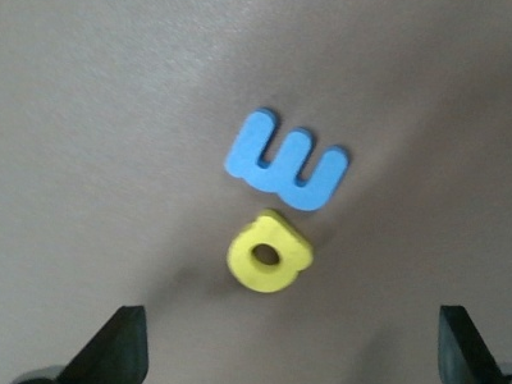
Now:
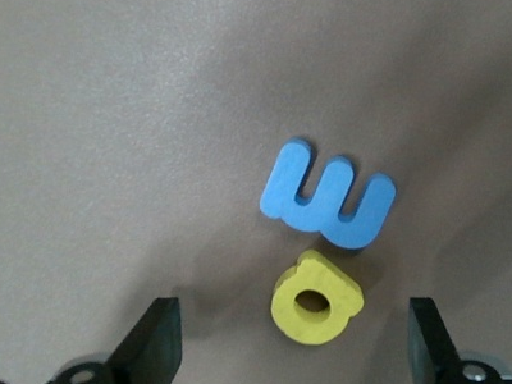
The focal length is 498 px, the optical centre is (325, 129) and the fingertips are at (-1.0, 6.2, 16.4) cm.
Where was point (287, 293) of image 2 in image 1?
[243, 245]
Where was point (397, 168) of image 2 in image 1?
[351, 143]
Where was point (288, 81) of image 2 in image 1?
[260, 56]
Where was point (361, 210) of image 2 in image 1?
[315, 177]
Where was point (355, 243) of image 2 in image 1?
[308, 206]
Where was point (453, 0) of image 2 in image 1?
out of view
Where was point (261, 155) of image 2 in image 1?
[231, 120]
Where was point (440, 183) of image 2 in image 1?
[389, 160]
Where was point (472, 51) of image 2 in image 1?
[428, 46]
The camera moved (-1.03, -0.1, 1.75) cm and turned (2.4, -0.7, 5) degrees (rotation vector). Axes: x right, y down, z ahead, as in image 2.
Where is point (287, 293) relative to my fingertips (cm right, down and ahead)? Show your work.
Same point in image 1: (243, 245)
Lens distortion: small
Without the rotation = (243, 245) rotated by (-2.4, 0.7, -5) degrees = (260, 274)
Shift in x = 260 − 287 = -27 px
Pixels from centre = 260 − 325 = -65 px
Depth = (focal length × move right − pixels from centre × move ahead) ÷ shift = (498 × (-1.03) − (-65) × 1.75) ÷ (-27) = (-512.94 − (-113.75)) ÷ (-27) = -399.19 ÷ (-27) = 14.8 cm
Right of the camera = (x − centre x) × depth ÷ focal length = (287 − 325) × 14.8 ÷ 498 = -1.1 cm
Down from the camera = (y − centre y) × depth ÷ focal length = (293 − 129) × 14.8 ÷ 498 = 4.9 cm
Offset = (right, down, depth) − fingertips = (-1.1, 4.9, 14.8) − (-1.0, 6.2, 16.4) = (-0.1, -1.3, -1.6) cm
Between the fingers? maybe
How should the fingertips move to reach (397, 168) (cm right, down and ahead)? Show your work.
Same point in image 1: (351, 143)
Lens distortion: small
Without the rotation = (351, 143) rotated by (-2.4, 0.7, -5) degrees = (359, 161)
Shift in x = 359 − 397 = -38 px
Pixels from centre = 359 − 325 = 34 px
Depth = (focal length × move right − pixels from centre × move ahead) ÷ shift = (498 × (-1.03) − 34 × 1.75) ÷ (-38) = (-512.94 − 59.5) ÷ (-38) = -572.44 ÷ (-38) = 15.1 cm
Right of the camera = (x − centre x) × depth ÷ focal length = (397 − 325) × 15.1 ÷ 498 = 2.2 cm
Down from the camera = (y − centre y) × depth ÷ focal length = (168 − 129) × 15.1 ÷ 498 = 1.2 cm
Offset = (right, down, depth) − fingertips = (2.2, 1.2, 15.1) − (-1.0, 6.2, 16.4) = (3.2, -5.0, -1.3) cm
Between the fingers? no
